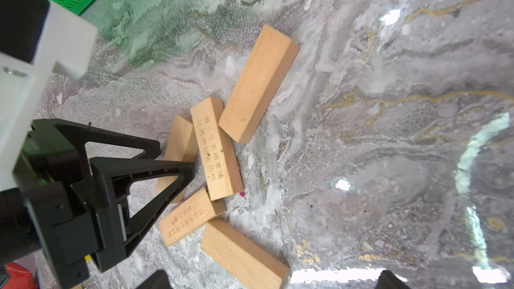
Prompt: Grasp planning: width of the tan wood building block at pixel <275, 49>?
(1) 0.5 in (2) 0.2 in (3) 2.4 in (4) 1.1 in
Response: 4

